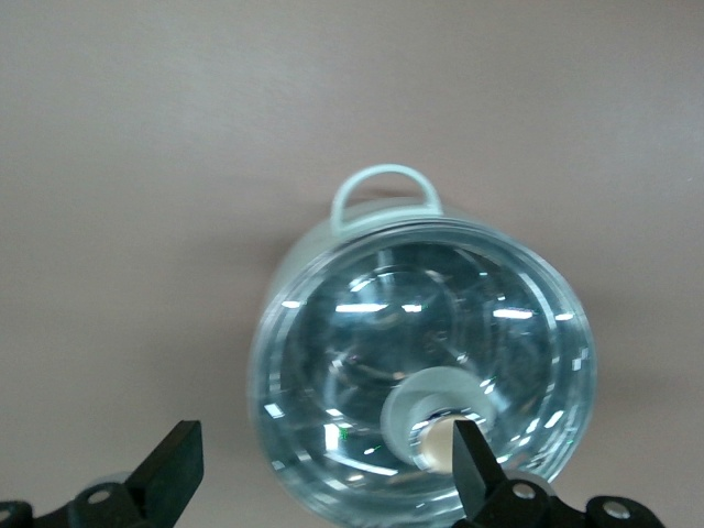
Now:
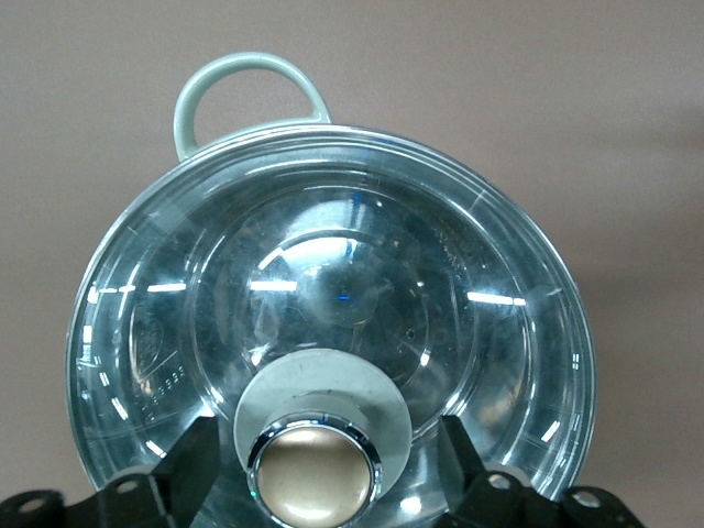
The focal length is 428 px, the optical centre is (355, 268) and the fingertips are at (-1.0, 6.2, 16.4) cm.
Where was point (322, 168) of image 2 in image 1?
[436, 242]
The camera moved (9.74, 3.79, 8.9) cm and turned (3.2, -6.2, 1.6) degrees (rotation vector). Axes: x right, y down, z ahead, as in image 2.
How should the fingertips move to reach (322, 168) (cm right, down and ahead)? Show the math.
Same point in image 1: (436, 242)
Lens distortion: small
Without the rotation = (436, 242) rotated by (-3.2, 6.2, -1.6) degrees = (485, 263)
Shift in x = 485 - 322 = 163 px
Pixels from centre = 485 - 355 = 130 px
Depth = (focal length × move right - pixels from centre × move ahead) / shift = (428 × 9.74 - 130 × 8.9) / 163 = (4168.72 - 1157) / 163 = 3011.72 / 163 = 18.5 cm
Right of the camera = (x - centre x) × depth / focal length = (322 - 355) × 18.5 / 428 = -1.4 cm
Down from the camera = (y - centre y) × depth / focal length = (168 - 268) × 18.5 / 428 = -4.3 cm
Offset = (right, down, depth) - fingertips = (-1.4, -4.3, 18.5) - (-1.0, 6.2, 16.4) = (-0.4, -10.5, 2.1) cm
Is that point where the fingertips would close? no
